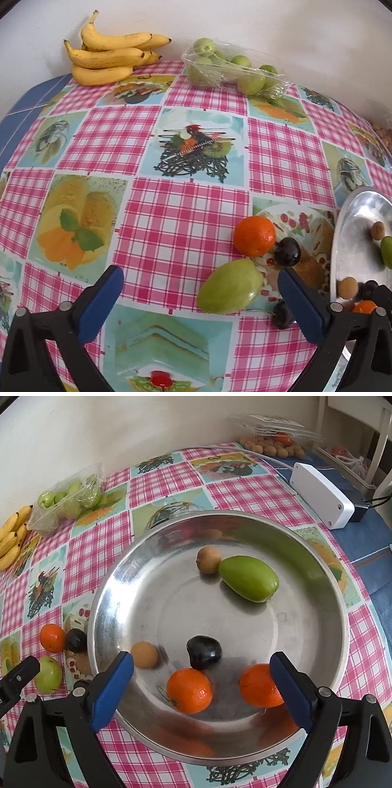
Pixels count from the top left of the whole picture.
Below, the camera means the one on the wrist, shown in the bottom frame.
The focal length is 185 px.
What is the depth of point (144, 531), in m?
0.228
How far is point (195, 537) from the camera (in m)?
0.195
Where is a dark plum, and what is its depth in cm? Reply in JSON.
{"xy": [204, 651], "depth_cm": 14.2}
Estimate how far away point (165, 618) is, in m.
0.181
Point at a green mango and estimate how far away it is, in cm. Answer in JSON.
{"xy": [248, 578], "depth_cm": 15.1}
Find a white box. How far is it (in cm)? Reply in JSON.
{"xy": [320, 495], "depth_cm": 18.4}
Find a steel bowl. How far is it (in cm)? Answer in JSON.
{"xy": [315, 637], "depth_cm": 14.7}
